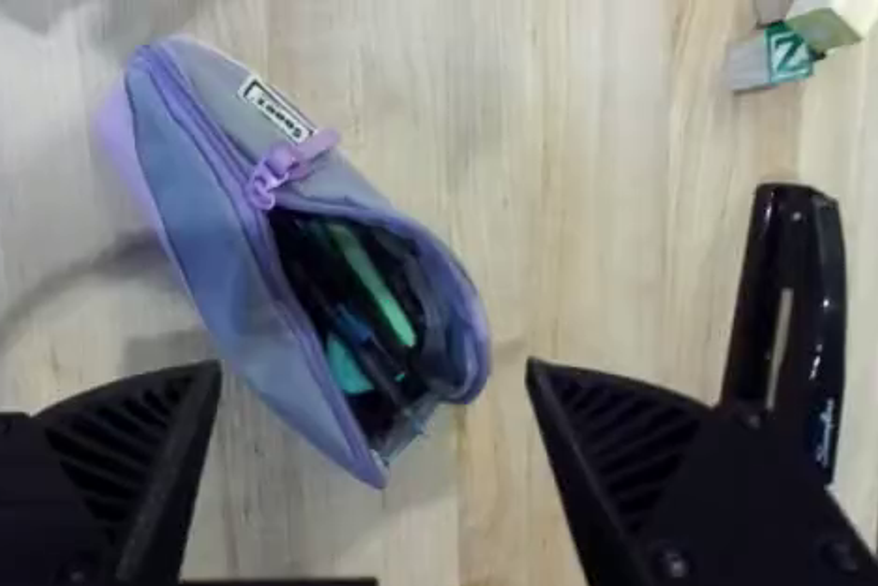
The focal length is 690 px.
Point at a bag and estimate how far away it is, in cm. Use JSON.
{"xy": [240, 176], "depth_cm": 26.2}
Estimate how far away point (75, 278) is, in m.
0.342
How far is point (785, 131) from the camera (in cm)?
41.6
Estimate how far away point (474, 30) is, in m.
0.365
